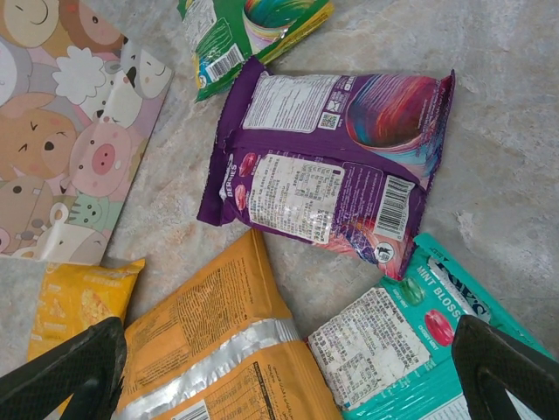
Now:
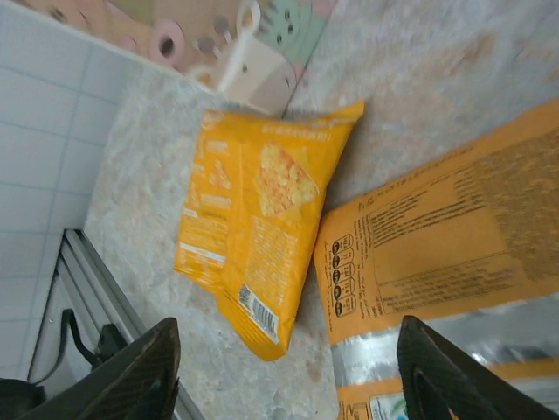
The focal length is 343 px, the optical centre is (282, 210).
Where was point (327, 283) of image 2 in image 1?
hidden
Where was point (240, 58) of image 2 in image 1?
[56, 237]
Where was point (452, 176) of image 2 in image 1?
[169, 306]
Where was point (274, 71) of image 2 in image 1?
[87, 241]
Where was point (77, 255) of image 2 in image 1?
out of view
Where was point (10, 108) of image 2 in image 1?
out of view
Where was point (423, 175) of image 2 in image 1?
[161, 305]
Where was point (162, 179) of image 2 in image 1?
[13, 314]
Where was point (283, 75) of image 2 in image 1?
[94, 239]
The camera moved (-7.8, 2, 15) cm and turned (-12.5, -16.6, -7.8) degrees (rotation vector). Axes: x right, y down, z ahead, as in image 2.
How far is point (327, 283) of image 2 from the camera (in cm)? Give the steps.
Same point in image 1: hidden, so can't triangulate
Estimated depth ≈ 16.2 cm
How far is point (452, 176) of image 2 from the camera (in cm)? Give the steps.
Same point in image 1: (169, 306)
Lens distortion: small
Without the rotation = (169, 306) rotated by (12.5, 16.6, 7.8) degrees = (268, 217)
Shift in x = 268 - 452 = -184 px
Pixels from centre = 268 - 282 = -14 px
Depth = (focal length * move right - pixels from centre * move ahead) / shift = (343 * (-7.8) - (-14) * 15) / (-184) = (-2675.4 - (-210)) / (-184) = -2465.4 / (-184) = 13.4 cm
